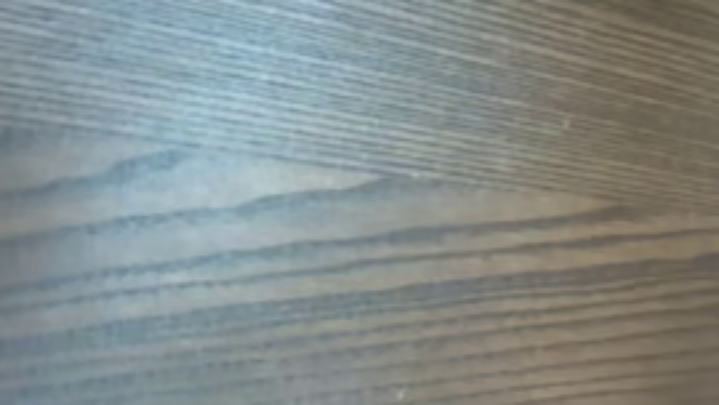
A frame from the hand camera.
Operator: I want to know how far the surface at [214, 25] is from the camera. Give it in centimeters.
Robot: 30.8
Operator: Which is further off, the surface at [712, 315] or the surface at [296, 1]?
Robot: surface at [712, 315]
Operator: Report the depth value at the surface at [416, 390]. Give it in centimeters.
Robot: 33.4
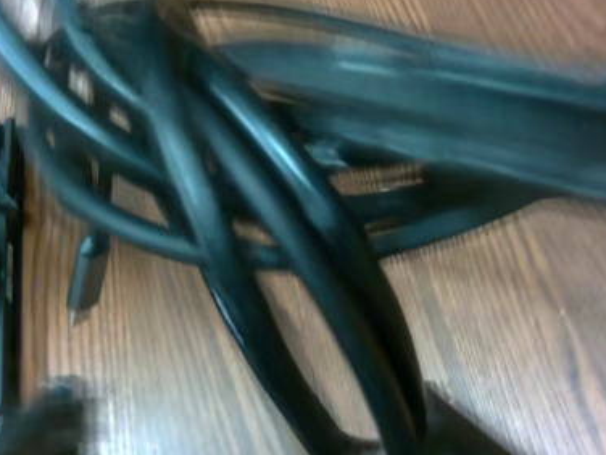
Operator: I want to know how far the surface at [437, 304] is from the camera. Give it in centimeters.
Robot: 34.9
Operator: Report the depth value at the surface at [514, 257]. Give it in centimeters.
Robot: 35.5
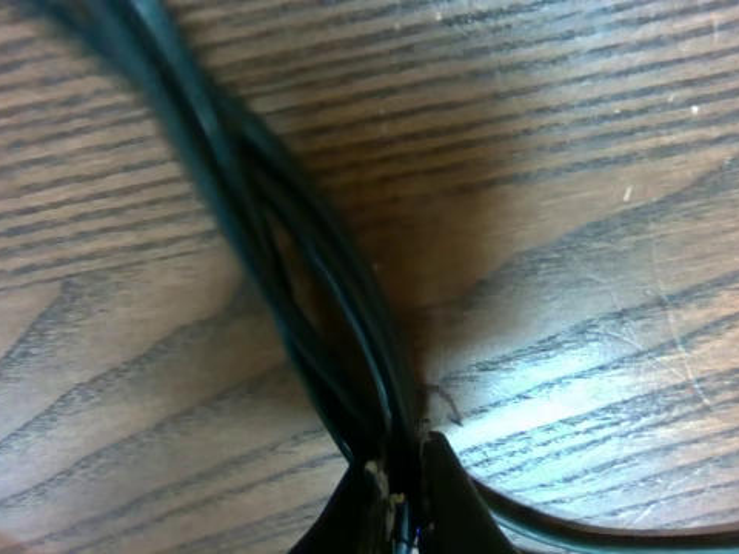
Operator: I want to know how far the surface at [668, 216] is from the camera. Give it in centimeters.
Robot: 8.1
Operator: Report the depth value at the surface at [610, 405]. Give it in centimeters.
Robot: 9.5
